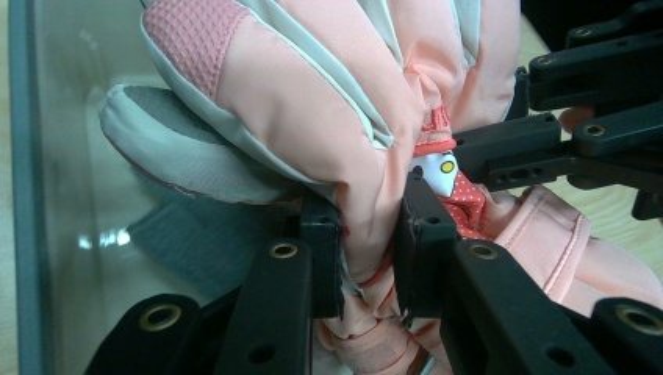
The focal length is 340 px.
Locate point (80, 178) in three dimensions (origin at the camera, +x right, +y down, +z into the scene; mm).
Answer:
(-126, -4, 170)

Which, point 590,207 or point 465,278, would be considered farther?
point 590,207

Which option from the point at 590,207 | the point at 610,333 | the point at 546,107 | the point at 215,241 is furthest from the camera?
the point at 590,207

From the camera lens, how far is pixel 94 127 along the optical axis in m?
0.19

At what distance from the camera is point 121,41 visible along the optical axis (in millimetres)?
194

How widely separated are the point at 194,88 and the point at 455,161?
2.74 inches

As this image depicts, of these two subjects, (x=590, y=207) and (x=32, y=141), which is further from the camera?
(x=590, y=207)

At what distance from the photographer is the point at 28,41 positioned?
11.5 centimetres

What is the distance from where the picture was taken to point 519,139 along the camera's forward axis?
0.295ft

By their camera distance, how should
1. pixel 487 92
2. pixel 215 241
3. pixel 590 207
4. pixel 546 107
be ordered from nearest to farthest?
pixel 487 92
pixel 546 107
pixel 215 241
pixel 590 207

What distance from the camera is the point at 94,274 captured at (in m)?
0.16

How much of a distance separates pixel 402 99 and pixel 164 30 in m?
0.05

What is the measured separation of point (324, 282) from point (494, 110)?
73 mm

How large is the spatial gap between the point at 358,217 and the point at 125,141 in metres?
0.06

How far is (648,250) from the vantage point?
41.6 centimetres

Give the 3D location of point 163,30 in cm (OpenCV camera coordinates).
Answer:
(-3.5, -3.3, 7.0)

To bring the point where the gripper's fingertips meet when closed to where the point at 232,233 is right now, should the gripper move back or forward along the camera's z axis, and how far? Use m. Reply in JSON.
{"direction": "forward", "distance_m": 0.085}

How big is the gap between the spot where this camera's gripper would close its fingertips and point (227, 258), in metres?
0.11

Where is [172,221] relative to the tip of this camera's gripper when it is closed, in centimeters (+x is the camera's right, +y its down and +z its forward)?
(-9.8, 1.2, 7.5)

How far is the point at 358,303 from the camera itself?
99mm

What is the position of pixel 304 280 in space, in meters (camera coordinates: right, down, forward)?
(-0.005, 0.017, 0.063)

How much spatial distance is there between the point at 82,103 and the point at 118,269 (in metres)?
0.10

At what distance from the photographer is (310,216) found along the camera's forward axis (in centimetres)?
8.0

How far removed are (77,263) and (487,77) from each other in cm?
18.0

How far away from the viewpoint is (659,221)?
465 millimetres

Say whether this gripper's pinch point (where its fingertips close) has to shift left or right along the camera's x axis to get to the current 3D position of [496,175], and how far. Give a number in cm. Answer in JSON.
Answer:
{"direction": "right", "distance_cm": 3.6}

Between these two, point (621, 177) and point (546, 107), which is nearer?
point (621, 177)
